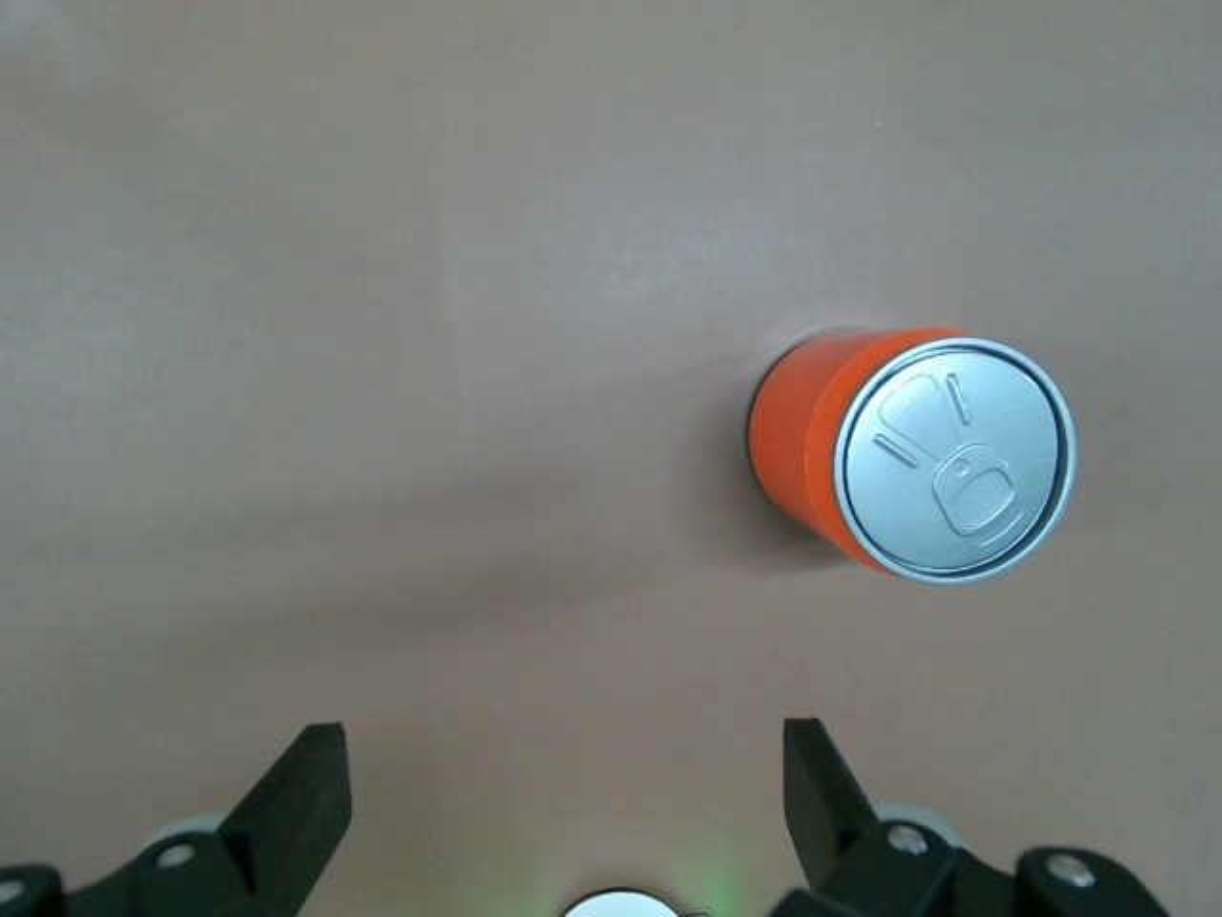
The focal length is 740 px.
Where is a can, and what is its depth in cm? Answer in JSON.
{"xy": [919, 444], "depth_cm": 48.3}
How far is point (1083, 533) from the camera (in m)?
0.71
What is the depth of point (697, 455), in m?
0.68
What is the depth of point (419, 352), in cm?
65.5
